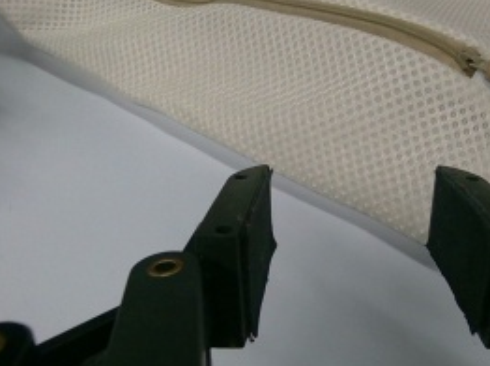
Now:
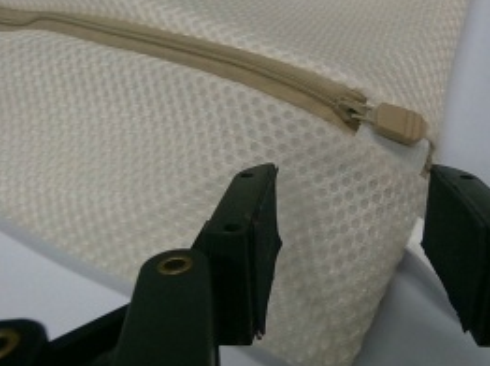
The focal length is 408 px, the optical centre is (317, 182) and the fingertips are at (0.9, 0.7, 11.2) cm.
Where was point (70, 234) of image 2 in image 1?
[249, 140]
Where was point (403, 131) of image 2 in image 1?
out of view
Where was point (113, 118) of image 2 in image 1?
[283, 62]
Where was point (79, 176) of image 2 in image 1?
[257, 100]
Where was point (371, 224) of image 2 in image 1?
[480, 143]
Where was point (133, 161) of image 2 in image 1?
[300, 90]
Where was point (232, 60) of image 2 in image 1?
[380, 21]
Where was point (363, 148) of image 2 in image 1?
[477, 88]
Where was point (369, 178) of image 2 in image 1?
[480, 110]
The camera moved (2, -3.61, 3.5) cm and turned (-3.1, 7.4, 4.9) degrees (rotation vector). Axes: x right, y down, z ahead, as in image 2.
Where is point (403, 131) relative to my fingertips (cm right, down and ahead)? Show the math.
In image 1: out of view, so can't triangulate
Depth by eye ~ 12.4 cm
Right of the camera = (x - centre x) * depth / focal length = (403 - 317) * 12.4 / 408 = 2.6 cm
Down from the camera = (y - centre y) * depth / focal length = (131 - 182) * 12.4 / 408 = -1.6 cm
From the fingertips = (right, down, depth) - fingertips = (2.6, -1.6, 12.4) - (0.9, 0.7, 11.2) = (1.7, -2.3, 1.2) cm
Between the fingers? no
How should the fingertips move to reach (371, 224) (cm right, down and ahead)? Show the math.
In image 1: (480, 143)
Lens distortion: small
Without the rotation = (480, 143) rotated by (3.1, -7.4, -4.9) degrees = (418, 111)
Parallax in y = 111 - 224 = -113 px
Pixels from centre = 111 - 182 = -71 px
Depth = (focal length * move down - pixels from centre * move ahead) / parallax = (408 * (-3.61) - (-71) * 3.5) / (-113) = (-1472.88 - (-248.5)) / (-113) = -1224.38 / (-113) = 10.8 cm
Right of the camera = (x - centre x) * depth / focal length = (371 - 317) * 10.8 / 408 = 1.4 cm
Down from the camera = (y - centre y) * depth / focal length = (224 - 182) * 10.8 / 408 = 1.1 cm
From the fingertips = (right, down, depth) - fingertips = (1.4, 1.1, 10.8) - (0.9, 0.7, 11.2) = (0.5, 0.4, -0.4) cm
Between the fingers? yes
